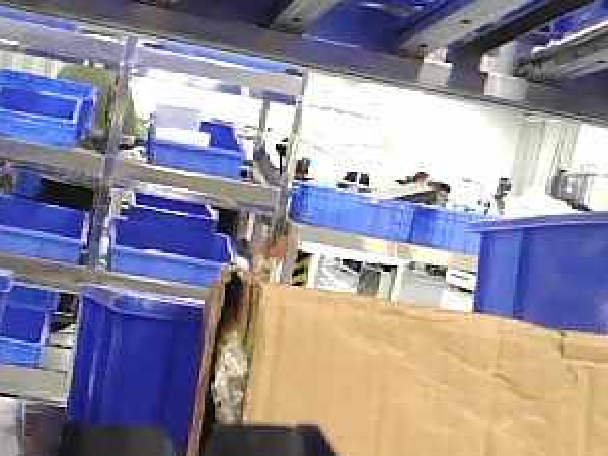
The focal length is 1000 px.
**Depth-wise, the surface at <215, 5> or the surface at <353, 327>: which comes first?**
the surface at <353, 327>

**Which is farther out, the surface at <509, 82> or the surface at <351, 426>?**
the surface at <509, 82>

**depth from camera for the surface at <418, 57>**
1.134 m

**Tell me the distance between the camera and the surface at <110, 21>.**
1.029 m

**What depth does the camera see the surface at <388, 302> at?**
0.443 m

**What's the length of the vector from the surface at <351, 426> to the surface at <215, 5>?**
0.717 m

